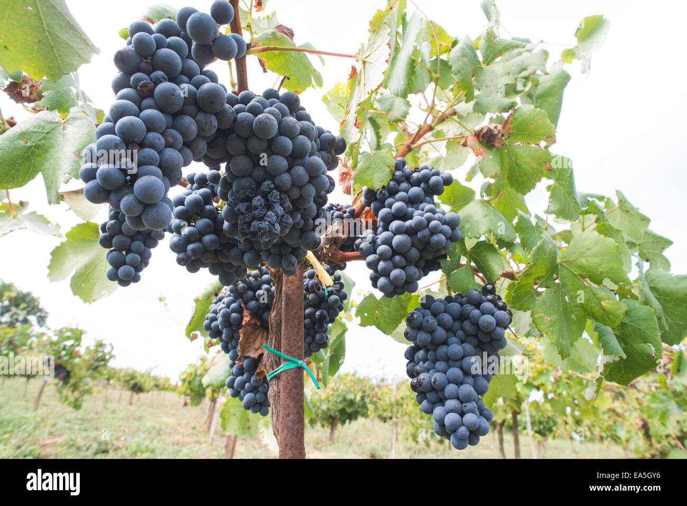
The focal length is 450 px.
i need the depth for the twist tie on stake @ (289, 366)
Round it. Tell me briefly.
41 cm.
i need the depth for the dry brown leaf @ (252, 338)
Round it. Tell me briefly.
49 cm.
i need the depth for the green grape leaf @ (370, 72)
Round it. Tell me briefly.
34 cm.
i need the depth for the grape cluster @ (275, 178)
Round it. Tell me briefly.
29 cm.
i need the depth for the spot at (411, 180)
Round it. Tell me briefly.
43 cm.
